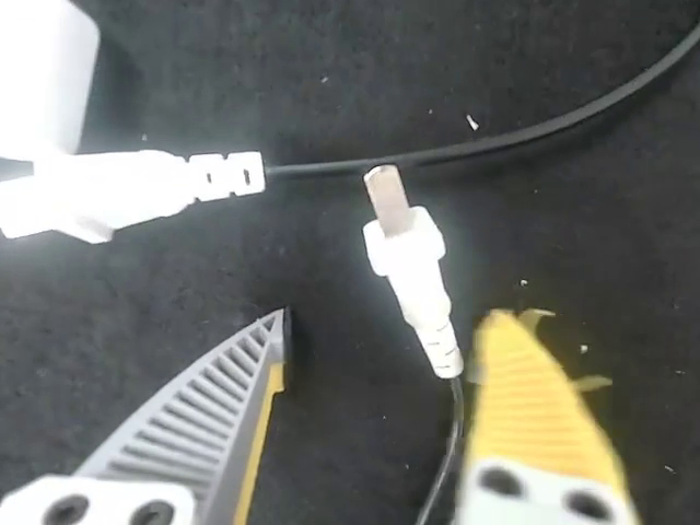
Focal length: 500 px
**The spot at pixel x=155, y=346 from the white block located at x=38, y=60, distance?
(A) 0.03 m
(B) 0.07 m**
(B)

**Less than 0.06 m between the lens and the white block located at x=38, y=60?
(A) Yes
(B) No**
(B)

**With the spot at pixel x=37, y=505 as zero, what's the depth of the spot at pixel x=438, y=163?
(A) 0.05 m
(B) 0.03 m**
(A)

